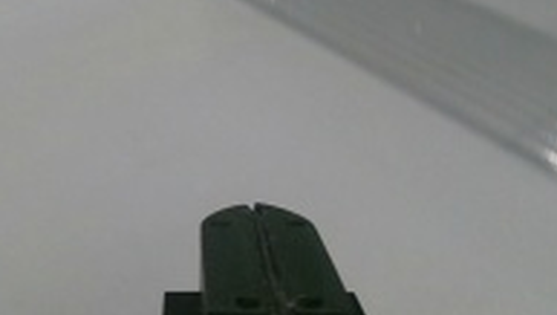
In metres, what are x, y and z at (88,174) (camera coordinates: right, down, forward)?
(-0.067, 0.006, 0.214)

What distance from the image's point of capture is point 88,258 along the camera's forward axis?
0.184 meters

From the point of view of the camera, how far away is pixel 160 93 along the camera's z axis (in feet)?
0.846

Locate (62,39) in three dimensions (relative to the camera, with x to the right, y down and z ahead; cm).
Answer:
(-10.0, -5.5, 28.4)

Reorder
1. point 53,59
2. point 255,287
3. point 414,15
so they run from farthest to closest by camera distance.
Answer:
1. point 414,15
2. point 53,59
3. point 255,287

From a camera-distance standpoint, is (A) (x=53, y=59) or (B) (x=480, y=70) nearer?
(A) (x=53, y=59)

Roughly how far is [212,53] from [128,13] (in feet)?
0.183

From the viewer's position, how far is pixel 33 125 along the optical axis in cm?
23.3

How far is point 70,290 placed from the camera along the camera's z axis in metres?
0.174

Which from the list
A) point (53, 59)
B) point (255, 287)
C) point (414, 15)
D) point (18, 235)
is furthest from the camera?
point (414, 15)

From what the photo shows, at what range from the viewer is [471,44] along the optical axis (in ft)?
1.026

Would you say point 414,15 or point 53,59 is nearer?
point 53,59

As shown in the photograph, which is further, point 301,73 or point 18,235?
point 301,73

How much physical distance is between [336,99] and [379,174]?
49 millimetres

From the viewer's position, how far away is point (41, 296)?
17.0 cm

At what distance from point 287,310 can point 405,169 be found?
0.583ft

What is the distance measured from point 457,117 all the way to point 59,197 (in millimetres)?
160

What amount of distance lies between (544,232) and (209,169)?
0.372 feet

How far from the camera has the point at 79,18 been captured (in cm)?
30.1

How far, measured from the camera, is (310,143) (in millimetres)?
243

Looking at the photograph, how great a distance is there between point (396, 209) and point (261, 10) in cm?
14.8

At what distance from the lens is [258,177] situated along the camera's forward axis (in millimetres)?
224

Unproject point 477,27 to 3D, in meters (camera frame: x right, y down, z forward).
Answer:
(0.094, -0.062, 0.327)
